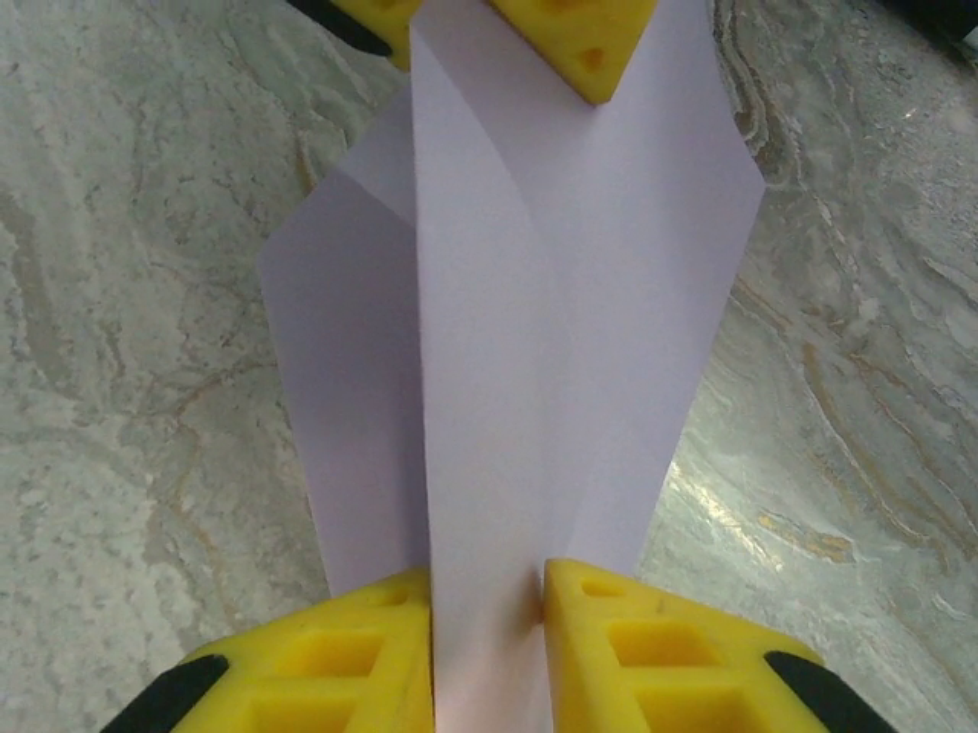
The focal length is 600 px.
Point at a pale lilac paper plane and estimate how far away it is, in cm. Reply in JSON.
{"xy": [582, 229], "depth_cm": 10.7}
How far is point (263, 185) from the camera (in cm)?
13.3
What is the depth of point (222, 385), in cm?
11.3
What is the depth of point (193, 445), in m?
0.11
